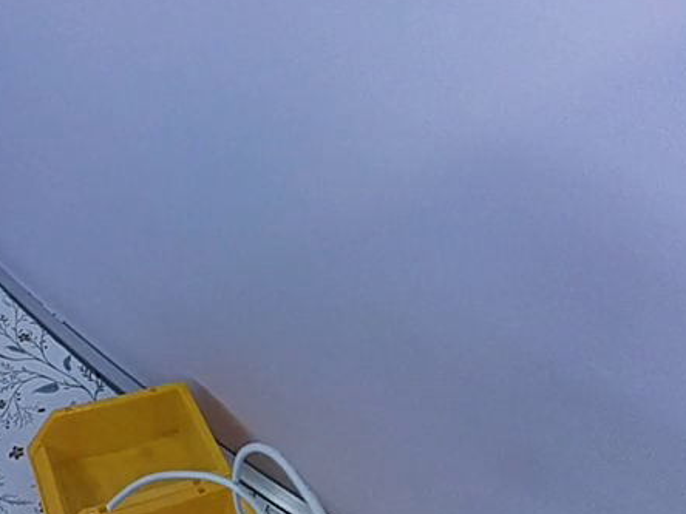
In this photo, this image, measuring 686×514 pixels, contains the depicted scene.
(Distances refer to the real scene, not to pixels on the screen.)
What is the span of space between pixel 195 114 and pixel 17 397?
393 millimetres

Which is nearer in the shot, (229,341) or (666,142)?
(666,142)

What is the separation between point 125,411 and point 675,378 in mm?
475

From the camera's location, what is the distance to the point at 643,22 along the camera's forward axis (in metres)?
0.222

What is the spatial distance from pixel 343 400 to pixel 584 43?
32.7cm

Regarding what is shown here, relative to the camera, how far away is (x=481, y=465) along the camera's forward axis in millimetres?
389

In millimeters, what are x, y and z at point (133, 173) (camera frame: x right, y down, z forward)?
(-189, -77, 448)

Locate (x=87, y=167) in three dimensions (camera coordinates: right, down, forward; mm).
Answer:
(-255, -92, 480)

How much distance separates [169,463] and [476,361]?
0.344 meters

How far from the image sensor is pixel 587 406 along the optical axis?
12.73 inches

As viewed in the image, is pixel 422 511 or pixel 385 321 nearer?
pixel 385 321

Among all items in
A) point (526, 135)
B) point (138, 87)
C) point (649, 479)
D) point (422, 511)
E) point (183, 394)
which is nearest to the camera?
point (526, 135)

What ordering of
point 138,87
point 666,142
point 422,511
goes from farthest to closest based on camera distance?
point 422,511
point 138,87
point 666,142

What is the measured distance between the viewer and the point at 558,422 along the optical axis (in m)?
0.340

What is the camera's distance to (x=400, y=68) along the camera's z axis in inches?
11.72

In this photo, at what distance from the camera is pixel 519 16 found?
0.828ft

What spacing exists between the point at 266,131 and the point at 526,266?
0.197 m

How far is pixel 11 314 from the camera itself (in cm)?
60.6

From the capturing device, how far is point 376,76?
0.307 m

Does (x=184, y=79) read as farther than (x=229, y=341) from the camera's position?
No

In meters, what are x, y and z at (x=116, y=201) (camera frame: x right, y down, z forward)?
(-0.218, -0.055, 0.475)

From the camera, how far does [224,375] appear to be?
0.499 meters

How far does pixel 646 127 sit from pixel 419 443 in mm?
296
